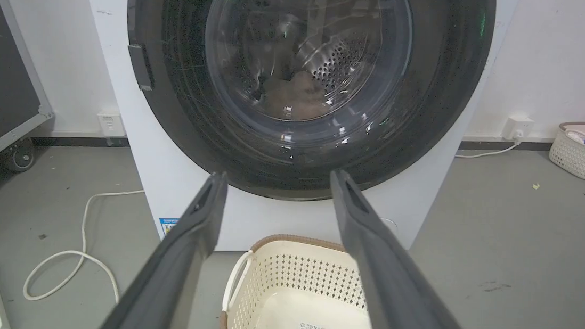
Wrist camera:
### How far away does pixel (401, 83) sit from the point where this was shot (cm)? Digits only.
42.1

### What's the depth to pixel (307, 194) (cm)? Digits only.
49.2

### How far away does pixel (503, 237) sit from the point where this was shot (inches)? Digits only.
30.1

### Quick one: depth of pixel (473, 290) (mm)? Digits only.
621

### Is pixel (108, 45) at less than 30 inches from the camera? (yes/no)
yes

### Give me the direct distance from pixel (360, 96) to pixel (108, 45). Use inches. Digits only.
16.1

